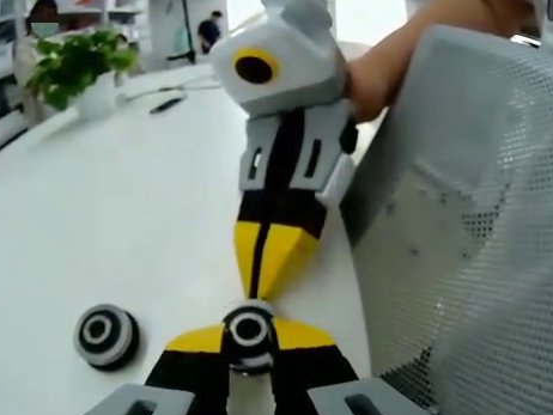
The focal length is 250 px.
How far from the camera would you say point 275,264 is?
14.3 cm

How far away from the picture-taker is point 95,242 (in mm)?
190

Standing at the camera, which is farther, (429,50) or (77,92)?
(77,92)

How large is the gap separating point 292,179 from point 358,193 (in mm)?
112

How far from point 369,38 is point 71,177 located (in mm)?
5211

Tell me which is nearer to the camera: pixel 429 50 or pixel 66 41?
pixel 429 50

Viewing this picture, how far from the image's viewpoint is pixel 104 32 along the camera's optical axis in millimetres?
475

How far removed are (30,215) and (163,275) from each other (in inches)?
9.92

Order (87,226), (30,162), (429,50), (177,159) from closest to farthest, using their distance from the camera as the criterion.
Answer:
(429,50)
(87,226)
(177,159)
(30,162)

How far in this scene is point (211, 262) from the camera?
7.01 inches

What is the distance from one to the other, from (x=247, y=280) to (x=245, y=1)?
201.48 inches

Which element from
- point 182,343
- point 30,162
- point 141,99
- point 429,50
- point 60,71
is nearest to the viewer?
point 182,343

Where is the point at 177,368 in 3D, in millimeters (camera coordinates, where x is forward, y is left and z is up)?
(66, 30, -53)

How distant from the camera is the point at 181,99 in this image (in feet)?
1.936

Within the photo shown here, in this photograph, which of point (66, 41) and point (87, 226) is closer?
point (87, 226)

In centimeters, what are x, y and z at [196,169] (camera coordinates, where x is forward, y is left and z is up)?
(28.7, 9.3, 4.5)

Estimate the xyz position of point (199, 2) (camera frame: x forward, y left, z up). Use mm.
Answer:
(3451, 1281, 3830)

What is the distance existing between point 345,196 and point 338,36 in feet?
16.432

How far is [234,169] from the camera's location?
285mm

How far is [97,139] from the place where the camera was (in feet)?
1.368

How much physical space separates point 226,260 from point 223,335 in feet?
0.288

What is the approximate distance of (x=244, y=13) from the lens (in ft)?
12.011

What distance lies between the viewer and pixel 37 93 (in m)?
0.797
